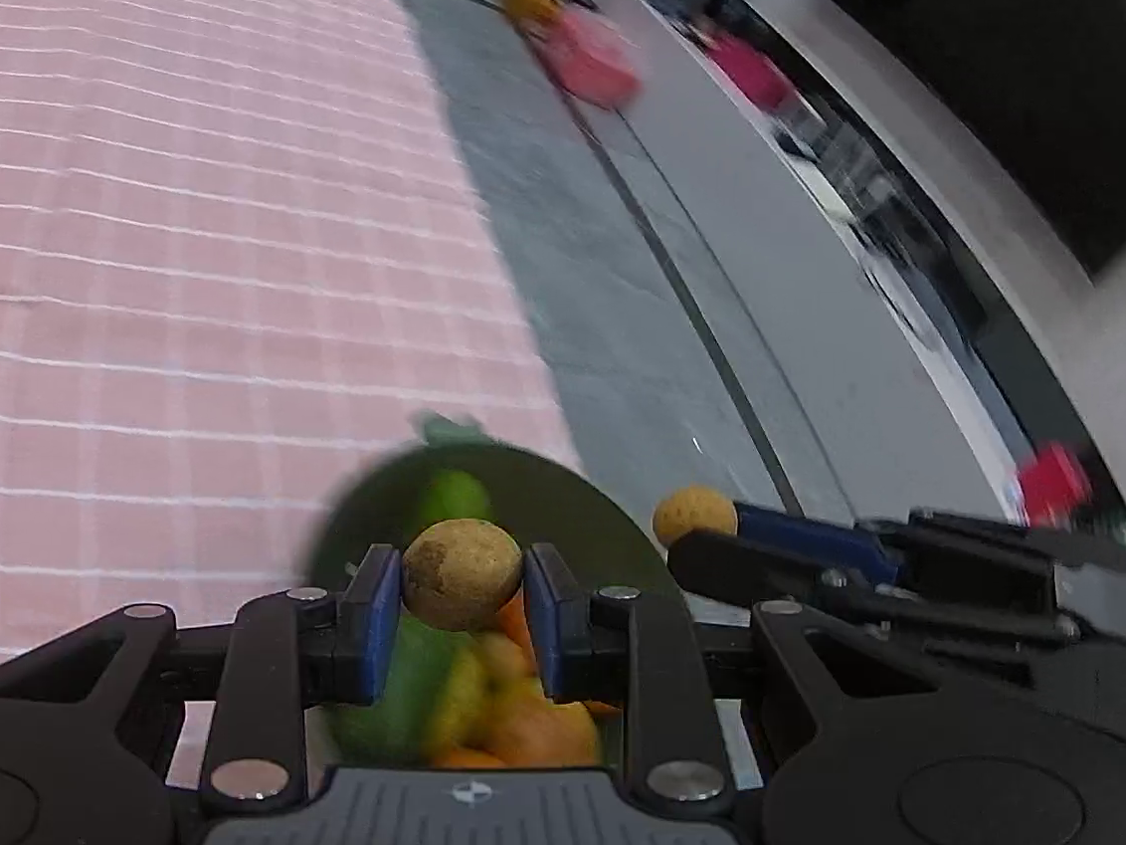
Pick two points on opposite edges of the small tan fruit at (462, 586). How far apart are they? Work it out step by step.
Physical span: about 2.2 cm
Edge pixels: (462, 519), (462, 630)
Span in pixels = 630 - 519 = 111 px
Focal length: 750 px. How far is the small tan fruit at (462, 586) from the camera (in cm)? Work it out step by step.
Distance = focal length * physical span / span in pixels = 750 * 2.2 / 111 = 14.9 cm
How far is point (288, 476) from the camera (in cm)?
37.7
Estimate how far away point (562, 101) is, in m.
1.961
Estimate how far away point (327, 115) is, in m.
0.598
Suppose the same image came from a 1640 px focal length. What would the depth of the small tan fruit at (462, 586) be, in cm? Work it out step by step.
Distance = focal length * physical span / span in pixels = 1640 * 2.2 / 111 = 32.5 cm
